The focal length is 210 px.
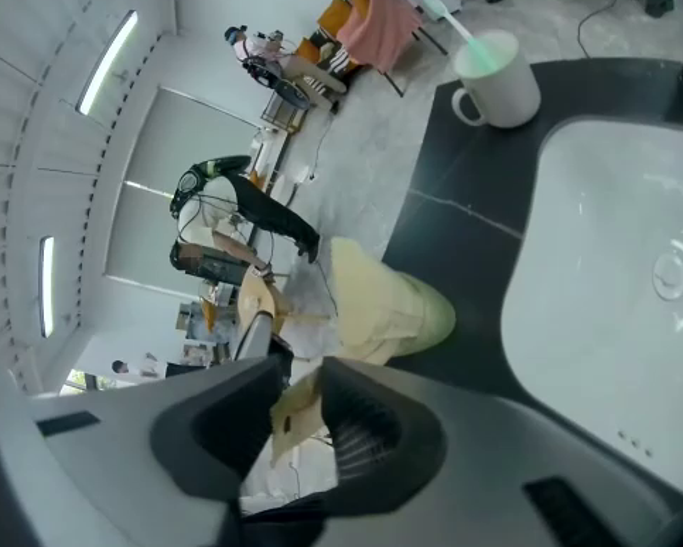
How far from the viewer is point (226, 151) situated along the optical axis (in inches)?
114.66

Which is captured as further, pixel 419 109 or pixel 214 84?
pixel 214 84

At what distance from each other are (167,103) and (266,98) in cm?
169.8

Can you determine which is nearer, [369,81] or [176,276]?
[369,81]

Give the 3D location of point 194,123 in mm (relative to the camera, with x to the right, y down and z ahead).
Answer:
(-2290, -2412, 2389)

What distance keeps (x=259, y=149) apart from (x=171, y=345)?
412.9cm

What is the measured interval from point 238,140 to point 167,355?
14.604ft

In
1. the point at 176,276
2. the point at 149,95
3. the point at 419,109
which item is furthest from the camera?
the point at 176,276

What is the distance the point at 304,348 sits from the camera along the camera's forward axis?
173.0 centimetres

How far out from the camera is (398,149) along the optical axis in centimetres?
139.4

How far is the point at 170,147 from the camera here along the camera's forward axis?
91.34 inches

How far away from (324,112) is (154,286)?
3.983 meters

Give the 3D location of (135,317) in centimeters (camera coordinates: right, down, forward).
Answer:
(-366.7, 91.6, 274.9)

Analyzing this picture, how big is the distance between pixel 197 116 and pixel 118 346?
14.814ft

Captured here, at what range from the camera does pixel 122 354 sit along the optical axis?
8.882 feet

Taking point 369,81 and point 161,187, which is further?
point 161,187

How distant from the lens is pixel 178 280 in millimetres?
3176

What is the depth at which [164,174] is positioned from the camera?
243.9 centimetres

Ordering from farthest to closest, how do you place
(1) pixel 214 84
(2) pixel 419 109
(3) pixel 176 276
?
(3) pixel 176 276
(1) pixel 214 84
(2) pixel 419 109

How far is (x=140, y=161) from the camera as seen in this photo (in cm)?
211.6

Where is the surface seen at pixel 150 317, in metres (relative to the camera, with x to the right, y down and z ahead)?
(-3.439, 0.912, 2.940)

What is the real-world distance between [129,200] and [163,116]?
1.478 m

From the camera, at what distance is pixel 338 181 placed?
183.5 cm
